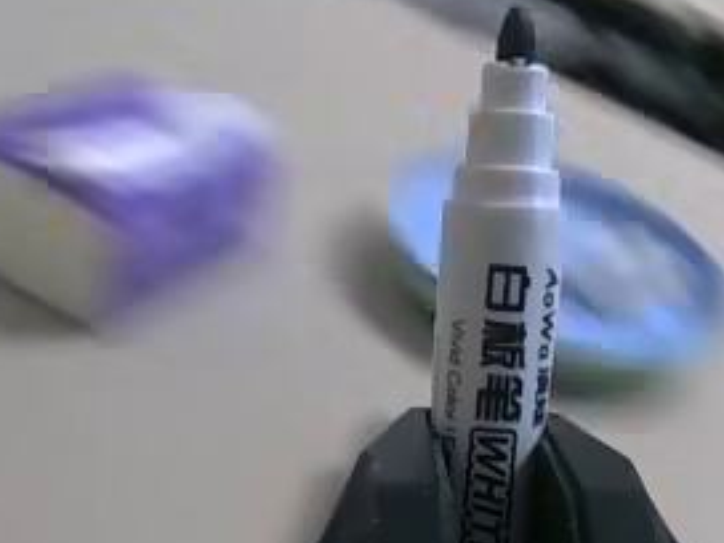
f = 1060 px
> Of the spot at pixel [166, 435] and the marker at [488, 419], which one is farther from the camera? Answer in a sentence.
Comparing how far the marker at [488, 419] and the spot at pixel [166, 435] are from the camera, the farther is the spot at pixel [166, 435].
> Of the spot at pixel [594, 131] and the spot at pixel [344, 169], which one is farther from the camera? Answer in a sentence.
Comparing how far the spot at pixel [344, 169] and the spot at pixel [594, 131] are from the camera, the farther is the spot at pixel [594, 131].
> Of the spot at pixel [650, 9] and the spot at pixel [517, 227], which one is farther from the camera? Answer in a sentence.
Comparing how far the spot at pixel [517, 227] and the spot at pixel [650, 9] are from the camera, the farther is the spot at pixel [650, 9].
> Of the spot at pixel [200, 280] and the spot at pixel [539, 139], which one is farther from the camera? Answer in a sentence.
Comparing how far the spot at pixel [539, 139] and the spot at pixel [200, 280] are from the camera, the farther is the spot at pixel [200, 280].
